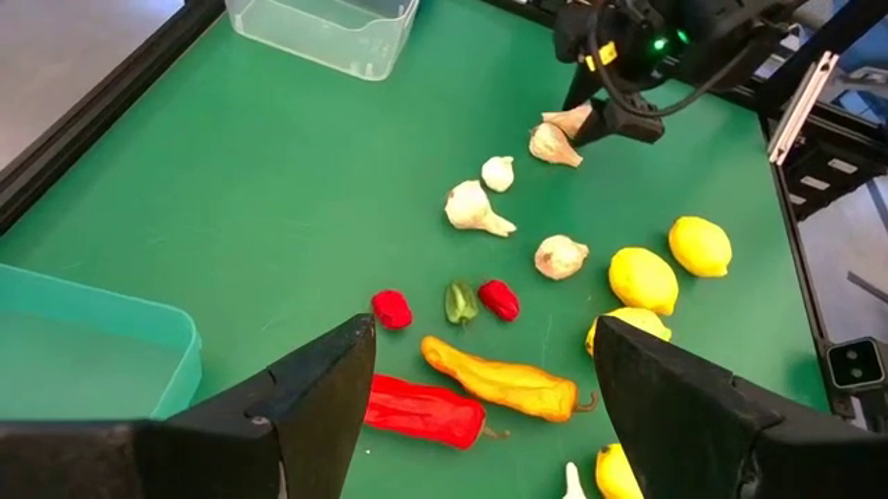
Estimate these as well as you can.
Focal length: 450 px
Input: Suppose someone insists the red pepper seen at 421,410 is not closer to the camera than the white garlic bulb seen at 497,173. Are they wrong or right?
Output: Wrong.
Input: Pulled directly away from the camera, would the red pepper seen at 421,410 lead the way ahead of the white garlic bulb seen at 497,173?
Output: No.
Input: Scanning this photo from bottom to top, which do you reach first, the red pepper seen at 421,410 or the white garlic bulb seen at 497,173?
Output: The red pepper.
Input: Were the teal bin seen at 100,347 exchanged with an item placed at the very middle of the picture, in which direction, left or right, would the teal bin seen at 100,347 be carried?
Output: Right.
